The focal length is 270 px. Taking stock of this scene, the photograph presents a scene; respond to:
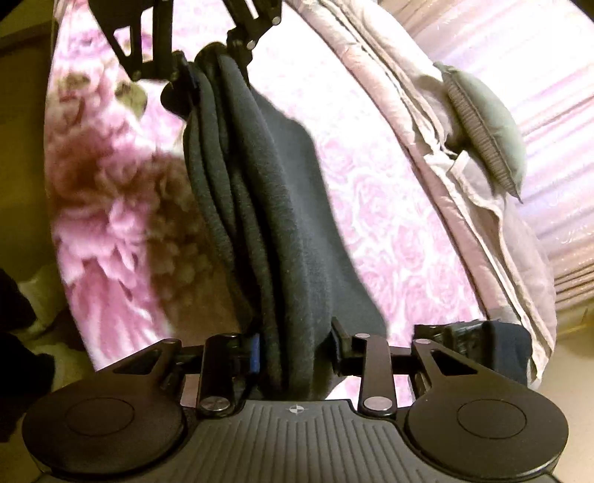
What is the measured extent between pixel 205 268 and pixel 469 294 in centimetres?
70.1

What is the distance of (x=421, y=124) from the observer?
645 mm

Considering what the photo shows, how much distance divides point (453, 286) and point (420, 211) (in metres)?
0.20

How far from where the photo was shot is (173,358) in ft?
0.25

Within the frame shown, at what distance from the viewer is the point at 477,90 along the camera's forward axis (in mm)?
556

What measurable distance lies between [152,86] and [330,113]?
0.38 metres

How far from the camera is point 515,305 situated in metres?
0.61

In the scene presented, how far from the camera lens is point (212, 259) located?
288 mm

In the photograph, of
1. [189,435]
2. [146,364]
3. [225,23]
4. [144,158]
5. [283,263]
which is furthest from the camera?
[225,23]

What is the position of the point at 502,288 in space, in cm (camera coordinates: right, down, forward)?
(57.5, 8.1, 62.5)

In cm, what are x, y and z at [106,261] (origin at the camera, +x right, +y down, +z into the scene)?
(-16.7, 0.2, 21.5)

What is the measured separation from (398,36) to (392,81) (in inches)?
8.87

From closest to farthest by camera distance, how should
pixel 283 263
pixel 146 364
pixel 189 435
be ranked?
pixel 189 435 < pixel 146 364 < pixel 283 263

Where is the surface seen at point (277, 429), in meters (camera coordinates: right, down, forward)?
(-0.003, 0.035, 0.051)

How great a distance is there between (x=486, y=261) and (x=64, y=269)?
842 millimetres

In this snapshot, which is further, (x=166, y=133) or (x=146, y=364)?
(x=166, y=133)

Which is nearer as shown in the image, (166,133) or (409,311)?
(166,133)

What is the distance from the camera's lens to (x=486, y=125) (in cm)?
57.1

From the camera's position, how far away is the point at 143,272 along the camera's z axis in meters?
0.24

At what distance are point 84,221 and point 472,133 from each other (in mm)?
868

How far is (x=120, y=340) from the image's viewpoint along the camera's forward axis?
0.20 meters

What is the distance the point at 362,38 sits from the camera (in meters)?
0.67

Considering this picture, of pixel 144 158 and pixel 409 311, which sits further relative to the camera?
pixel 409 311
